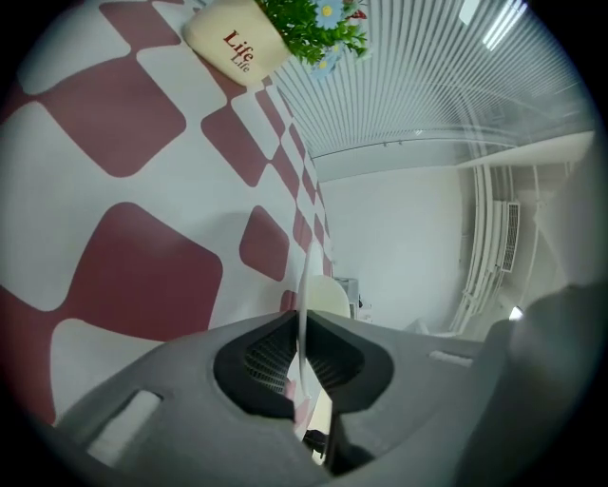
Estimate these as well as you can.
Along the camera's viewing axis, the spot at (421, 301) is 214.0 centimeters out.
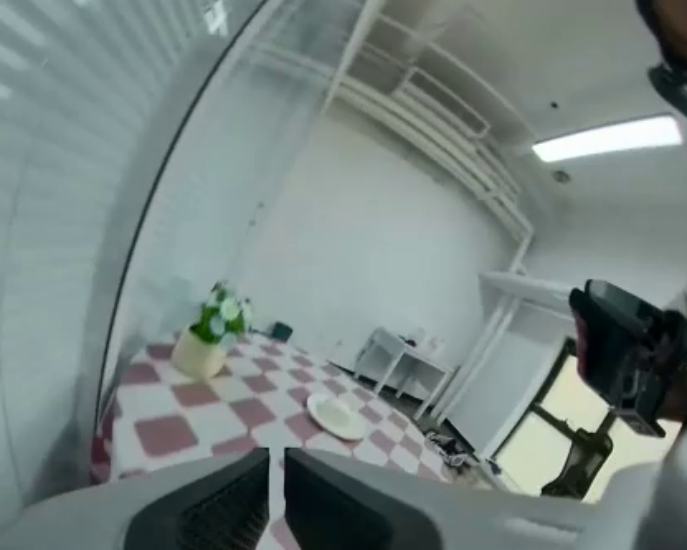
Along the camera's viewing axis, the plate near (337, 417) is 52.2 centimeters out.
